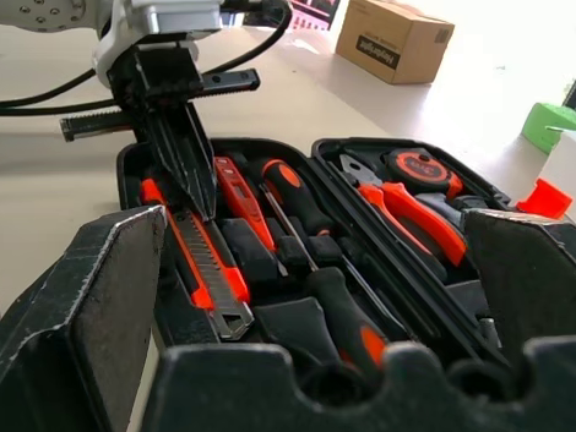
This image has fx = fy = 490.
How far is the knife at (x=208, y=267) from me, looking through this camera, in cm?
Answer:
~26.1 cm.
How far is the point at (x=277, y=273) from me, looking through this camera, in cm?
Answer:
~27.2 cm.
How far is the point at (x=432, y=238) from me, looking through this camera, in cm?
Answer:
~33.7 cm.
